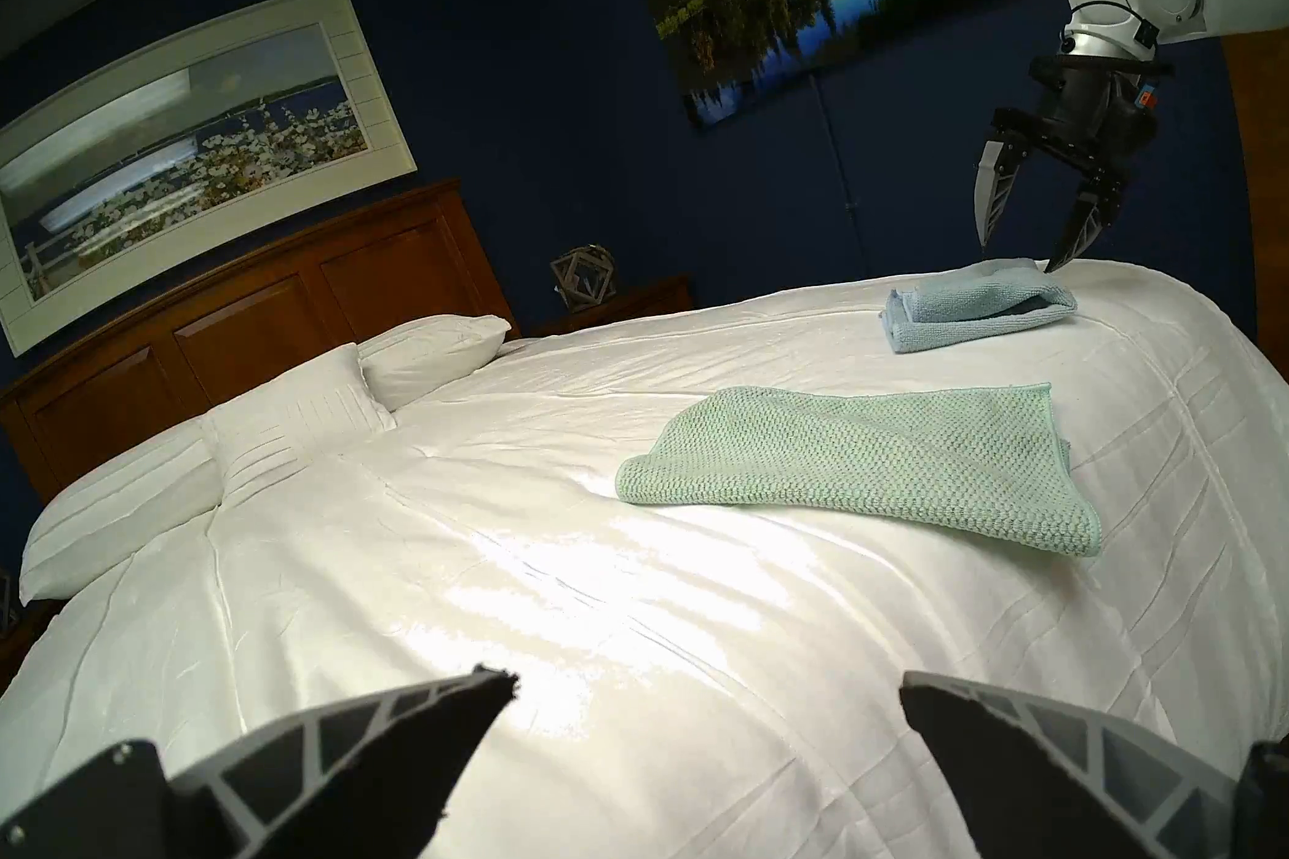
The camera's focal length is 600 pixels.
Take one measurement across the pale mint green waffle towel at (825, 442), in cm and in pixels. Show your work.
Physical size ≈ 26.7 cm
Edges: (668, 424), (1068, 470)
Apparent size = √((1068 - 668)² + (470 - 424)²) = 403 px
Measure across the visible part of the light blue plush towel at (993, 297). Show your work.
Physical size ≈ 14.9 cm
Edges: (882, 320), (1058, 284)
Apparent size = √((1058 - 882)² + (320 - 284)²) = 180 px
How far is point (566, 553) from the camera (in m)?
0.359
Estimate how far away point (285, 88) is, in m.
1.564
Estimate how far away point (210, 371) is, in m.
1.574
